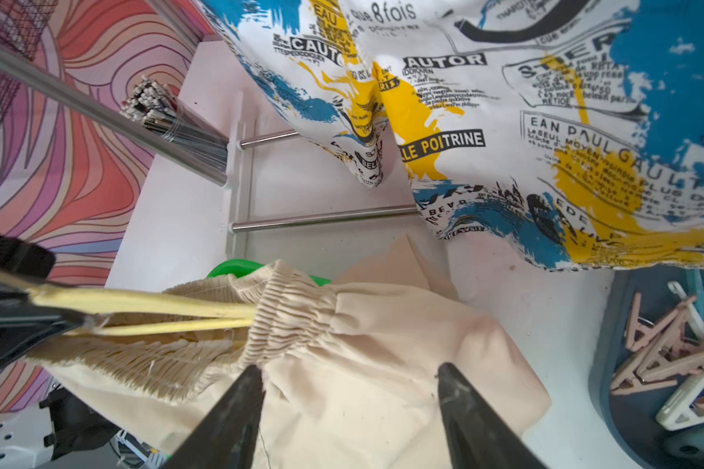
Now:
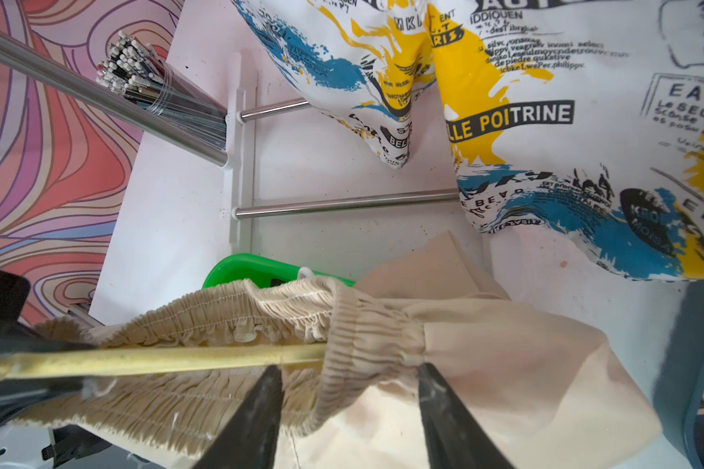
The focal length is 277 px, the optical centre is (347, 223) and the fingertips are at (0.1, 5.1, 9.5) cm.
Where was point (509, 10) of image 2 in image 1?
[424, 68]
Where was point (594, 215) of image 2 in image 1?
[516, 219]
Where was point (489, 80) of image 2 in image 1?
[422, 114]
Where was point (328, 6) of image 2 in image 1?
[305, 61]
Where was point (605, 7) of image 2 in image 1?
[475, 68]
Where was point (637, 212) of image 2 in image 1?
[538, 212]
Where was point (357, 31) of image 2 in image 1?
[326, 79]
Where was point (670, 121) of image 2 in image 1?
[537, 143]
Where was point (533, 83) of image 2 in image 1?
[453, 117]
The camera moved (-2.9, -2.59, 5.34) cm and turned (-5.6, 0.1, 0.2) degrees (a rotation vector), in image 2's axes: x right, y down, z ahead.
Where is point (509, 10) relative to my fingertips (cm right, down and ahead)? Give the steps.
Same point in image 1: (424, 68)
Lens distortion: small
With the camera's turn undone = (424, 68) rotated by (5.6, -0.1, -0.2) degrees = (428, 30)
Disparity in x = 428 - 509 = -81 px
Pixels from centre = 428 - 347 = 81 px
Depth = (focal length * move right - pixels from centre * move ahead) / disparity = (277 * (-2.9) - 81 * 5.34) / (-81) = (-803.3 - 432.54) / (-81) = -1235.84 / (-81) = 15.3 cm
Right of the camera ≈ 9.0 cm
Down from the camera ≈ -11.0 cm
From the fingertips = (right, down, depth) - fingertips = (9.0, -11.0, 15.3) - (0.1, 5.1, 9.5) = (8.9, -16.1, 5.8) cm
Between the fingers? no
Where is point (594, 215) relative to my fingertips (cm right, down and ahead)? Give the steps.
Same point in image 1: (516, 219)
Lens distortion: small
With the camera's turn undone = (516, 219) rotated by (5.6, -0.1, -0.2) degrees = (516, 191)
Disparity in x = 516 - 594 = -78 px
Pixels from centre = 516 - 347 = 169 px
Depth = (focal length * move right - pixels from centre * move ahead) / disparity = (277 * (-2.9) - 169 * 5.34) / (-78) = (-803.3 - 902.46) / (-78) = -1705.76 / (-78) = 21.9 cm
Right of the camera = (x - centre x) * depth / focal length = (594 - 347) * 21.9 / 277 = 19.5 cm
Down from the camera = (y - centre y) * depth / focal length = (215 - 223) * 21.9 / 277 = -0.6 cm
From the fingertips = (right, down, depth) - fingertips = (19.5, -0.6, 21.9) - (0.1, 5.1, 9.5) = (19.4, -5.7, 12.4) cm
Between the fingers? no
